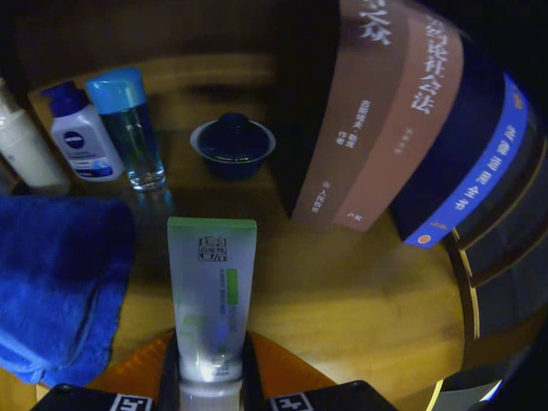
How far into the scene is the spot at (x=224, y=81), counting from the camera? 24.9 centimeters
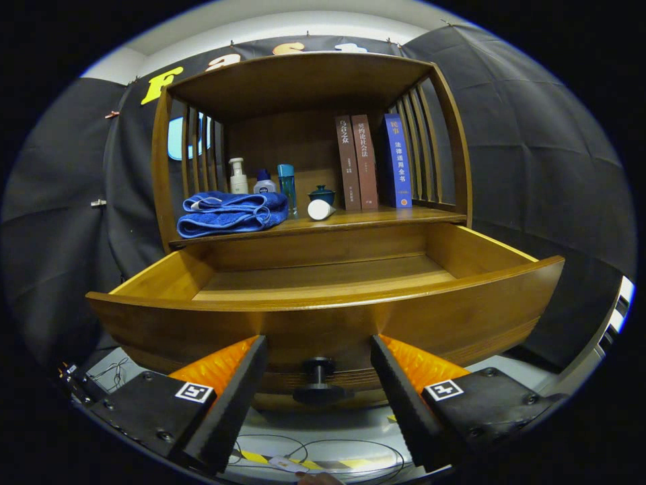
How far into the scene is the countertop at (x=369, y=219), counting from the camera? 34.9 centimeters
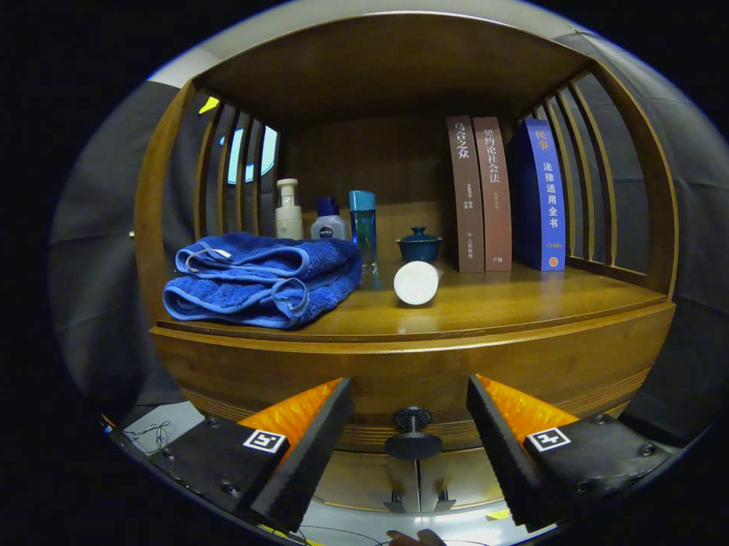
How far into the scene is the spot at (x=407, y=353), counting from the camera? 12.9 centimeters
